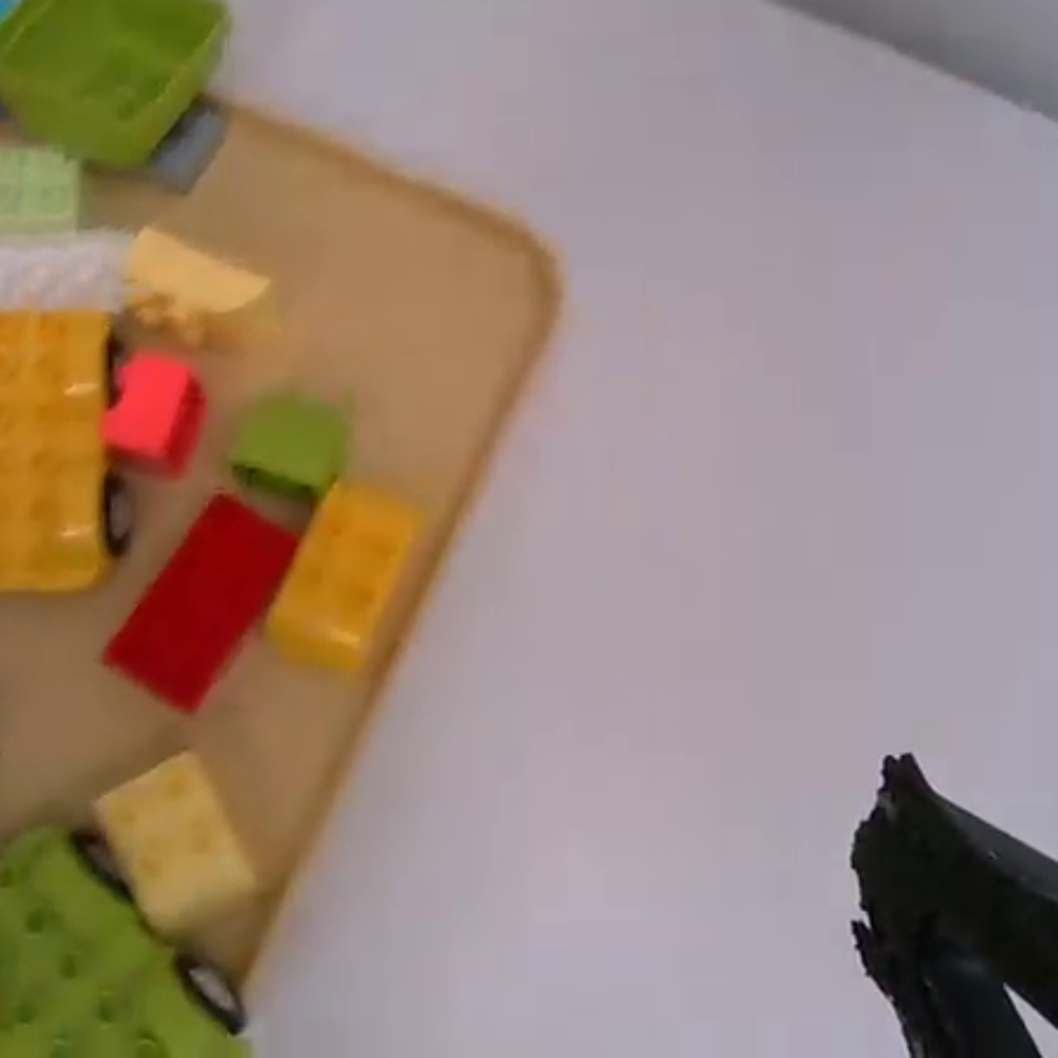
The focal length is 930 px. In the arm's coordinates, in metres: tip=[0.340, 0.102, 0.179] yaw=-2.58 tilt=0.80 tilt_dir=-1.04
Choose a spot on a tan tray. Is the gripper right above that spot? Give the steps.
Tan tray: at (439, 278)
Spot straight below the gripper: (381, 828)
Offset right in the image ≈ 0.022 m
Offset up in the image ≈ 0.192 m
Image right, in the arm's axes = (cos(yaw), sin(yaw)) = (cos(-2.58), sin(-2.58)) = (-0.846, -0.533)
Image up, in the arm's axes = (-sin(yaw), cos(yaw)) = (0.533, -0.846)
Move = offset right * image right + offset up * image up = 0.022 * (-0.846, -0.533) + 0.192 * (0.533, -0.846) = (0.084, -0.174) m
Goal = tip + move = (0.340, 0.102) + (0.084, -0.174) = (0.424, -0.072) m
Length of the move = sqrt(0.084^2 + (-0.174)^2) = 0.193 m
Lined up (within 0.02 m)? 0.193 >= 0.02, so no
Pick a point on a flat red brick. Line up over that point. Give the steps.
Flat red brick: at (202, 600)
Spot straight below the gripper: (381, 828)
Offset right in the image ≈ -0.057 m
Offset up in the image ≈ 0.069 m
Image right, in the arm's axes = (cos(yaw), sin(yaw)) = (cos(-2.58), sin(-2.58)) = (-0.846, -0.533)
Image up, in the arm's axes = (-sin(yaw), cos(yaw)) = (0.533, -0.846)
Move = offset right * image right + offset up * image up = -0.057 * (-0.846, -0.533) + 0.069 * (0.533, -0.846) = (0.085, -0.028) m
Goal = tip + move = (0.340, 0.102) + (0.085, -0.028) = (0.425, 0.074) m
Length of the move = sqrt(0.085^2 + (-0.028)^2) = 0.089 m
Lined up before moving (within 0.02 m)? 0.089 >= 0.02, so no
